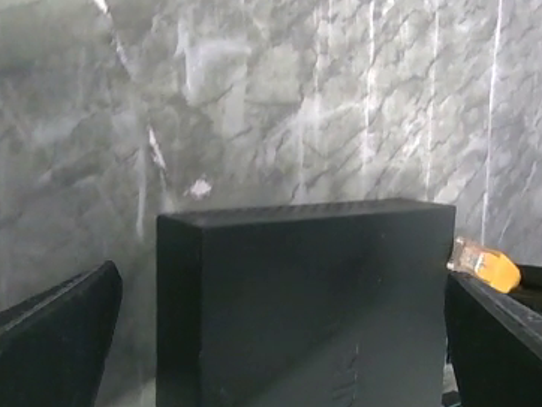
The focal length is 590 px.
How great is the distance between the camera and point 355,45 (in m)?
0.197

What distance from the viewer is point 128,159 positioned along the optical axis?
15.5cm

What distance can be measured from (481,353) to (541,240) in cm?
19.4

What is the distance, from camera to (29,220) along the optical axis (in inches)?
5.63

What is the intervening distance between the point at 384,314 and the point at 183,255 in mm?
71

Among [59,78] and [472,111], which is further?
[472,111]

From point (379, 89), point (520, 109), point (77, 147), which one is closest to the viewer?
point (77, 147)

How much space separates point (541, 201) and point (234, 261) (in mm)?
194

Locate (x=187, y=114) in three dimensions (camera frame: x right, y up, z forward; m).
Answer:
(-0.023, 0.025, 0.164)

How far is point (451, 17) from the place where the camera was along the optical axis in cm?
22.5

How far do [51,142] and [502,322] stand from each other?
0.358 ft

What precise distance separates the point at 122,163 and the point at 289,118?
0.056 m

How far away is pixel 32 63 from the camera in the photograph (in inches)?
5.49

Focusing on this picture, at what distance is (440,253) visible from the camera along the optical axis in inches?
7.75

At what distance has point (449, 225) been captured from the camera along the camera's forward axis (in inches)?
7.78

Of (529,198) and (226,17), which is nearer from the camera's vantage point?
(226,17)

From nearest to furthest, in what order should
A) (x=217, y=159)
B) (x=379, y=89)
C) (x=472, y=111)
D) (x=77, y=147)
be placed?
(x=77, y=147)
(x=217, y=159)
(x=379, y=89)
(x=472, y=111)

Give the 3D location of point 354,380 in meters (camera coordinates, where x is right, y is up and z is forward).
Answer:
(0.026, -0.055, 0.179)

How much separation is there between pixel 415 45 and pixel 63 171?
5.28 inches

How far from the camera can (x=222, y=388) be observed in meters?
0.149

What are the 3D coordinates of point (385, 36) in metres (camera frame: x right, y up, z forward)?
(0.040, 0.059, 0.205)

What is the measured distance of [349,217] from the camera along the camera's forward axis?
0.169 meters
